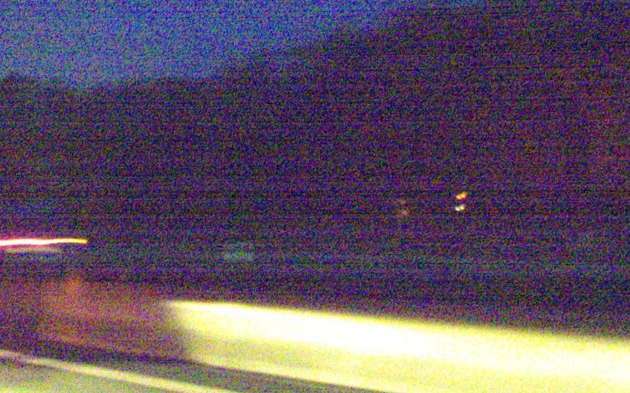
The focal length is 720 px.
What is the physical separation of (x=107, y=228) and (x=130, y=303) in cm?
1503

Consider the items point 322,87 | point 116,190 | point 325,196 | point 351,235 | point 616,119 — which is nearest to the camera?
point 616,119

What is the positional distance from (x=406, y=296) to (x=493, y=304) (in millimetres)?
955

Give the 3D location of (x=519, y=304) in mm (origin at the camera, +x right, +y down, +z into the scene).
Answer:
(1729, 914, 6518)

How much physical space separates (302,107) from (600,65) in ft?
49.2

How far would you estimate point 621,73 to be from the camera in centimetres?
2837

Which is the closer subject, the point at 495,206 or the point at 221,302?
the point at 221,302

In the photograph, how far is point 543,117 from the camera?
3123cm

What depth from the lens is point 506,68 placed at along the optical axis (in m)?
32.0

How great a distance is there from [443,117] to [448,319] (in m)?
26.8

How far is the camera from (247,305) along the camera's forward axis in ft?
26.2

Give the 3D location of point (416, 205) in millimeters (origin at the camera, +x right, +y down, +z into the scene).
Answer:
(4437, 424, 33517)

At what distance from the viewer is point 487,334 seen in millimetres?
6556

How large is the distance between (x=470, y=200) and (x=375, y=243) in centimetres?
428

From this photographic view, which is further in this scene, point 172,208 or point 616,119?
point 172,208

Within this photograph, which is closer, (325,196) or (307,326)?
(307,326)

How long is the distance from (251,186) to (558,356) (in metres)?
32.2

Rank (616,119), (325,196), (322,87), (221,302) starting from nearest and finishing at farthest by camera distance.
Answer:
(221,302) < (616,119) < (325,196) < (322,87)

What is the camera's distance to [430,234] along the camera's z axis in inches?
1237

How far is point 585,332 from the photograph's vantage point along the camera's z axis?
616 cm

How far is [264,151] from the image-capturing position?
38466 millimetres

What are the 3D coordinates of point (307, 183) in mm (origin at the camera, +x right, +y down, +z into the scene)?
(-490, -613, 35443)

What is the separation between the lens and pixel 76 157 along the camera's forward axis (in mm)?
47327
